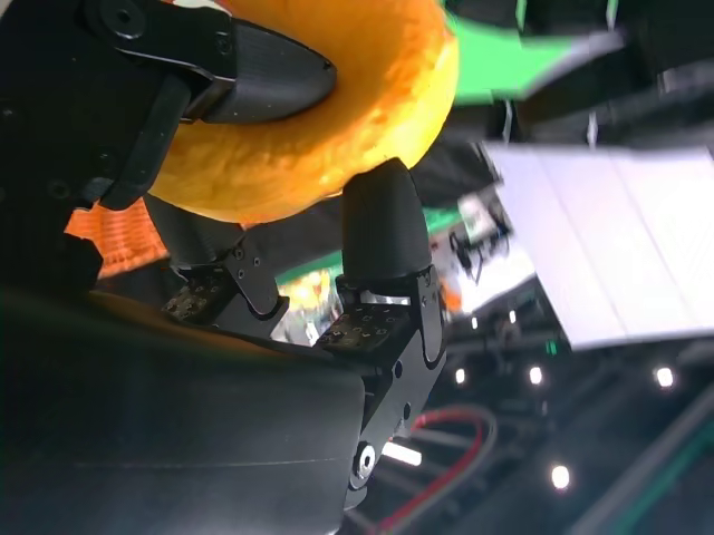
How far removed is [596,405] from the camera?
3.762 m

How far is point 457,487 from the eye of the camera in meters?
3.909

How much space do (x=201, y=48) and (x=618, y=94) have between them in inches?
6.89

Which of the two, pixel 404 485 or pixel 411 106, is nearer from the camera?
pixel 411 106

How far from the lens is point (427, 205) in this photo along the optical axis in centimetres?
103.8

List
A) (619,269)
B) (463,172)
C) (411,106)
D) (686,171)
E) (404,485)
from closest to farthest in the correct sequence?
(411,106)
(463,172)
(686,171)
(619,269)
(404,485)

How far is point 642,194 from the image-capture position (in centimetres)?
173.4

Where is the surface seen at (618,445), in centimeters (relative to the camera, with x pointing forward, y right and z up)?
(326.2, 194.0, -136.5)

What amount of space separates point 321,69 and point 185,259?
0.068 m

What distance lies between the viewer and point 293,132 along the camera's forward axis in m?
0.097

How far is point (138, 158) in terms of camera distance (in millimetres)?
64

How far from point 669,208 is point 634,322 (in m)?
0.633

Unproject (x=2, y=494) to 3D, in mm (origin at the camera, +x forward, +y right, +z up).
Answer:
(41, -34, -22)

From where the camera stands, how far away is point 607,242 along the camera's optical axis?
6.475 ft

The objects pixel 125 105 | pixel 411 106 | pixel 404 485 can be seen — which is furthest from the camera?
pixel 404 485

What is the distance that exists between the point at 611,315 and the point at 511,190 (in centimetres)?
82.1

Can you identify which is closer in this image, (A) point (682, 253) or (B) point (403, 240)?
(B) point (403, 240)

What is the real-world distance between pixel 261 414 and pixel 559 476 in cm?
396.0

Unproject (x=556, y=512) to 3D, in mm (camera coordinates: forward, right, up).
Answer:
(3069, 1376, -1765)

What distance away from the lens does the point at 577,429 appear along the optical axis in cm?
365.5

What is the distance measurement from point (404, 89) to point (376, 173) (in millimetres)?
20

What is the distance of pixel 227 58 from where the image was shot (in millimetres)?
73
